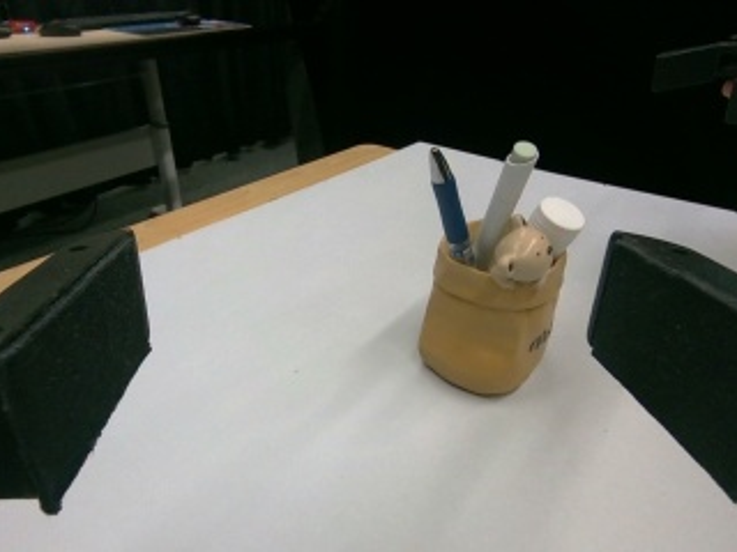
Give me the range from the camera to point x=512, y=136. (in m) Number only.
1.061

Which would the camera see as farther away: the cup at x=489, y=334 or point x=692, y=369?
cup at x=489, y=334

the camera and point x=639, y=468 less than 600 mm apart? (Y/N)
Y

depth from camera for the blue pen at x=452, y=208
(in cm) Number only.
25.7

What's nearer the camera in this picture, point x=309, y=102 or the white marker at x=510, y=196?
white marker at x=510, y=196

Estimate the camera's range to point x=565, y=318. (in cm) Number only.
36.8

